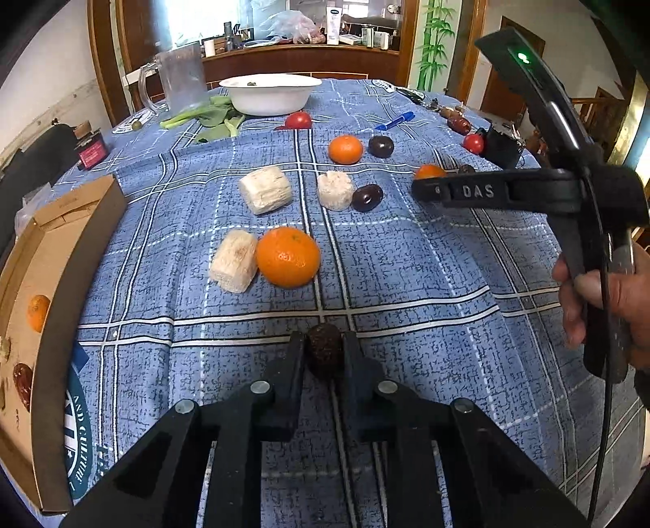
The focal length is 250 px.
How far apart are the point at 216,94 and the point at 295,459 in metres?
0.60

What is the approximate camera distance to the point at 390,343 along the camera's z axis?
12.8 cm

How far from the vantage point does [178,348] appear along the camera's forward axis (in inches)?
4.77

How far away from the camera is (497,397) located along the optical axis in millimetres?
105

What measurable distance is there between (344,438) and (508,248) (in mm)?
195

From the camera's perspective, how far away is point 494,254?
16.9 cm

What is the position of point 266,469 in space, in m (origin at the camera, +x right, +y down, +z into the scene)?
(-0.027, 0.092, 0.089)

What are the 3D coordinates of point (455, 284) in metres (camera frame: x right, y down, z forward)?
(0.088, 0.008, 0.151)

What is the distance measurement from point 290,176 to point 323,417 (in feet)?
0.62

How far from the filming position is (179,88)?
11.02 inches

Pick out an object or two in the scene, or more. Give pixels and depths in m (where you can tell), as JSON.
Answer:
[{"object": "pale chunk", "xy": [234, 261], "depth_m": 0.128}, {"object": "orange", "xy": [37, 312]}, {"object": "cardboard box", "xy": [61, 284]}, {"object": "small dark wrinkled date", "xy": [324, 353], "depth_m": 0.112}]

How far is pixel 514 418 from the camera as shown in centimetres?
9.6

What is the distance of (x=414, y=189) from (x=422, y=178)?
1.3 cm

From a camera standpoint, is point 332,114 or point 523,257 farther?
point 332,114

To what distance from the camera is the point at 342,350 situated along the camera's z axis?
4.45 inches

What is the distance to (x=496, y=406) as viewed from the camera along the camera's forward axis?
102 millimetres

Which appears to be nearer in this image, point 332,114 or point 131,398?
point 131,398
